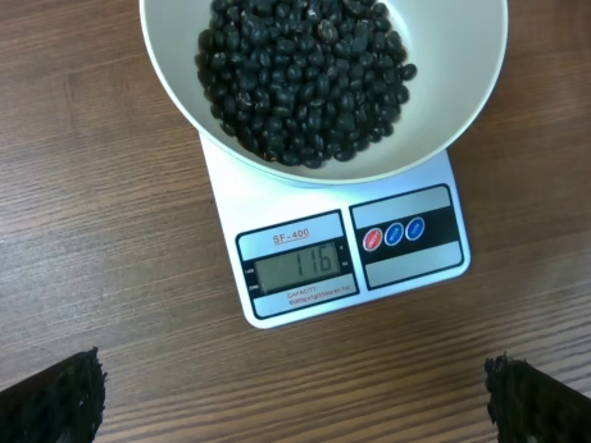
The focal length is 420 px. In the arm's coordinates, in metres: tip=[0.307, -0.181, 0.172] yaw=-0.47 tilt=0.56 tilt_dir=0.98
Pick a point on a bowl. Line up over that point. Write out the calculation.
Bowl: pixel (451, 30)
Where the gripper would land: (284, 312)
Offset right in the picture ≈ 0.088 m
Offset up in the picture ≈ 0.158 m
Picture right, in the arm's axes = (cos(yaw), sin(yaw)) = (cos(-0.47), sin(-0.47)) = (0.892, -0.453)
Picture up, in the arm's axes = (-sin(yaw), cos(yaw)) = (0.453, 0.892)
Move = offset right × picture right + offset up × picture up = 0.088 × (0.892, -0.453) + 0.158 × (0.453, 0.892) = (0.150, 0.101) m
Target = tip + move = (0.307, -0.181) + (0.150, 0.101) = (0.457, -0.080) m
Length of the move = √(0.150² + 0.101²) = 0.181 m
Lined up to begin with (within 0.02 m)? 0.181 ≥ 0.02, so no
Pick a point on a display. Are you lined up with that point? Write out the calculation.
Display: pixel (307, 264)
Where the gripper would land: (284, 312)
Offset right in the picture ≈ 0.013 m
Offset up in the picture ≈ 0.029 m
Picture right, in the arm's axes = (cos(yaw), sin(yaw)) = (cos(-0.47), sin(-0.47)) = (0.892, -0.453)
Picture up, in the arm's axes = (-sin(yaw), cos(yaw)) = (0.453, 0.892)
Move = offset right × picture right + offset up × picture up = 0.013 × (0.892, -0.453) + 0.029 × (0.453, 0.892) = (0.025, 0.020) m
Target = tip + move = (0.307, -0.181) + (0.025, 0.020) = (0.332, -0.161) m
Length of the move = √(0.025² + 0.020²) = 0.032 m
Lined up (within 0.02 m)? 0.032 ≥ 0.02, so no
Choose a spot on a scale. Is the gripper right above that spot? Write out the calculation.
Scale: pixel (335, 245)
Where the gripper would land: (284, 312)
Offset right in the picture ≈ 0.031 m
Offset up in the picture ≈ 0.041 m
Picture right, in the arm's axes = (cos(yaw), sin(yaw)) = (cos(-0.47), sin(-0.47)) = (0.892, -0.453)
Picture up, in the arm's axes = (-sin(yaw), cos(yaw)) = (0.453, 0.892)
Move = offset right × picture right + offset up × picture up = 0.031 × (0.892, -0.453) + 0.041 × (0.453, 0.892) = (0.046, 0.023) m
Target = tip + move = (0.307, -0.181) + (0.046, 0.023) = (0.353, -0.158) m
Length of the move = √(0.046² + 0.023²) = 0.051 m
Lined up (within 0.02 m)? 0.051 ≥ 0.02, so no
